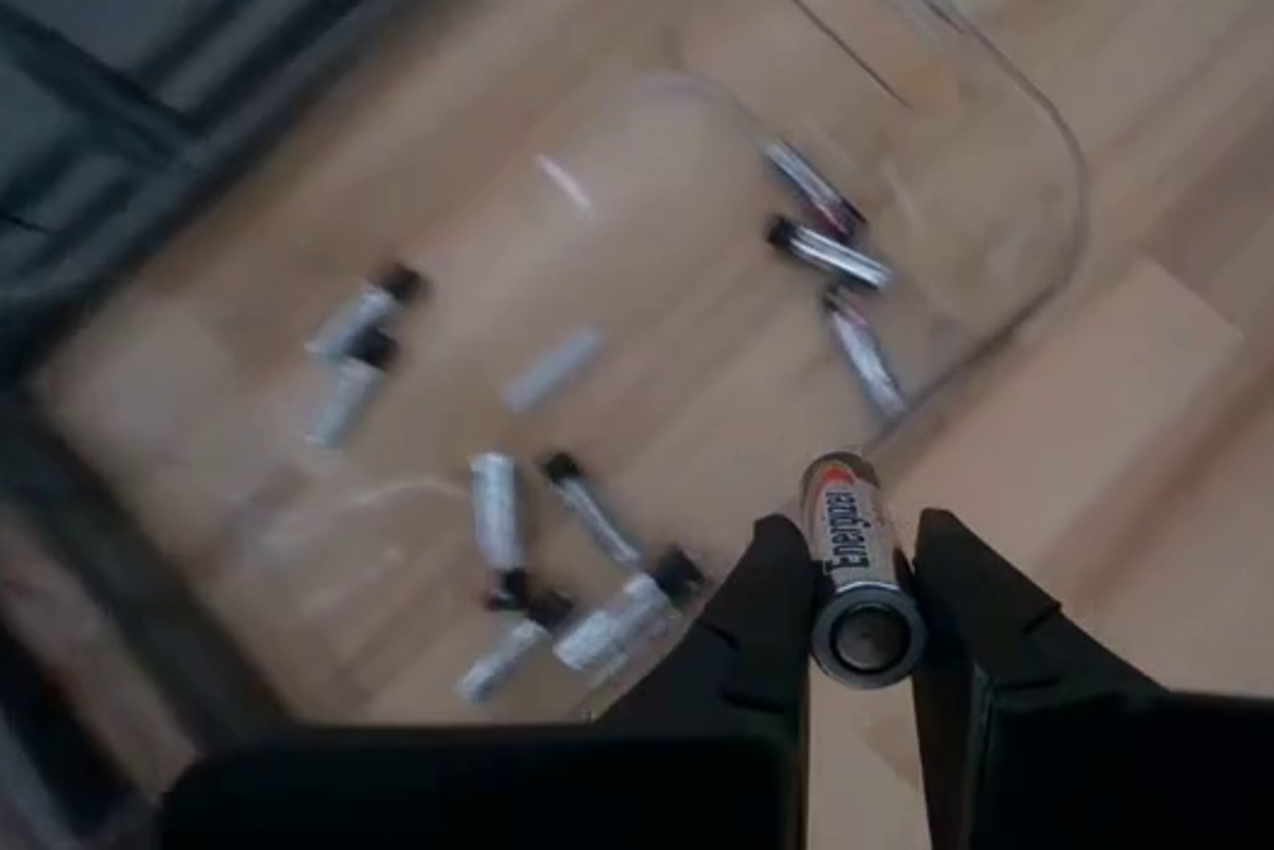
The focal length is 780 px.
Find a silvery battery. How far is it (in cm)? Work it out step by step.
Location: (855, 339)
Edge pixels: (829, 288), (894, 417)
Span in pixels = √((894 − 829)² + (417 − 288)²) = 144 px
Actual span ≈ 4.7 cm
Distance from the camera = focal length × actual span / span in pixels = 780 × 4.7 / 144 = 25.5 cm
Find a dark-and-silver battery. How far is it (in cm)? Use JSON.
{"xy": [872, 631], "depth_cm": 8.4}
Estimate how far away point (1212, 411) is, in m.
0.245
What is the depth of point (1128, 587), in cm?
24.0
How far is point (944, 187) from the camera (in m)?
0.263
